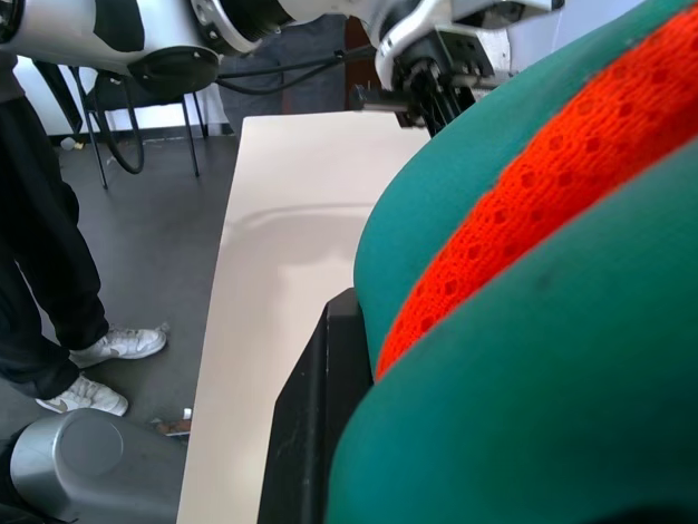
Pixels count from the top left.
point (145,358) depth value ... 124.6 centimeters
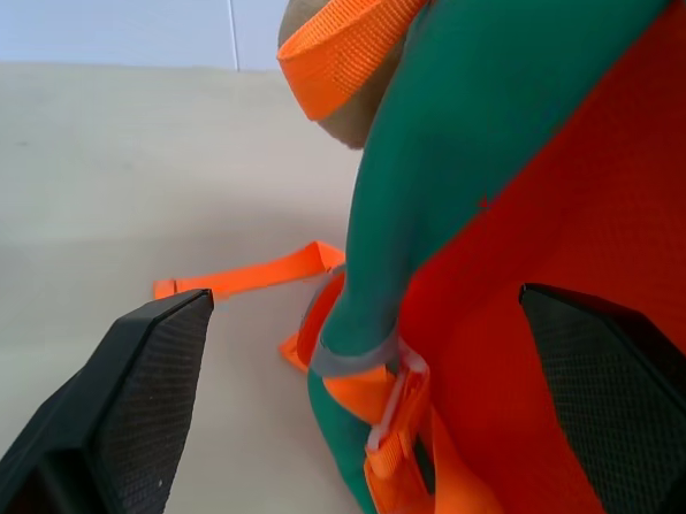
point (112,401) depth value ... 5.9 centimeters
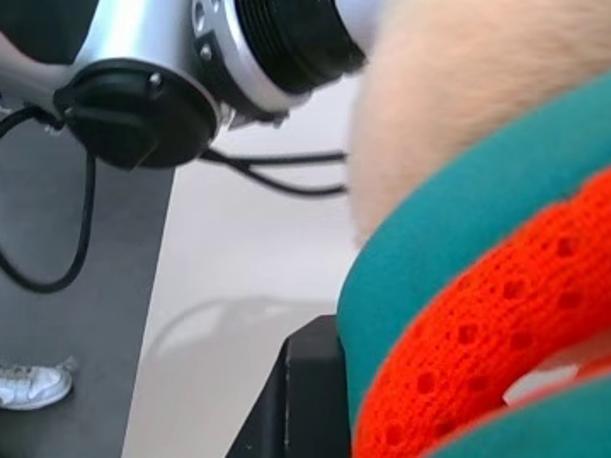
point (422,235) depth value ... 6.4 centimeters
